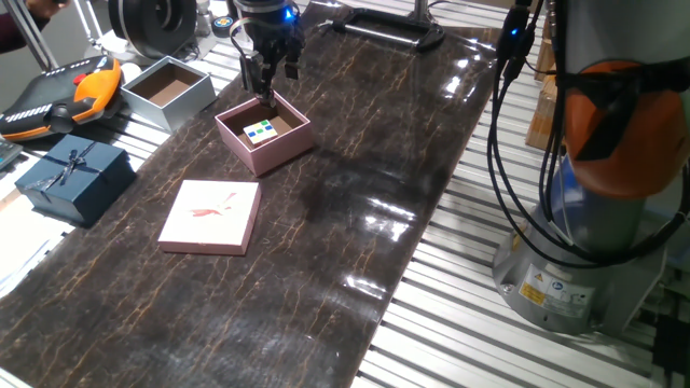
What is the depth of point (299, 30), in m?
0.81
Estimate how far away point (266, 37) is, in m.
0.72
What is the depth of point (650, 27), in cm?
43.8
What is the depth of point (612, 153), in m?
0.48
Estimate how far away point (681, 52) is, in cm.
44.2
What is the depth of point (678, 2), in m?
0.43
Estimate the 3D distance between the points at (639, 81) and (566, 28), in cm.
8.6
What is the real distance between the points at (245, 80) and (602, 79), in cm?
49.1
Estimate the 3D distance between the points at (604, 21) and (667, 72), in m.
0.07
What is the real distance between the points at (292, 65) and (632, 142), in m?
0.55
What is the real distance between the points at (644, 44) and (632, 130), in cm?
7.8
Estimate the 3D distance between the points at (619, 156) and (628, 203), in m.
0.05
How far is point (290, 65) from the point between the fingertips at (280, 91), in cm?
4.9
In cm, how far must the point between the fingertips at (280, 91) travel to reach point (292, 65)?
4.9
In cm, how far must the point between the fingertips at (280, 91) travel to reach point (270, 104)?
5.0
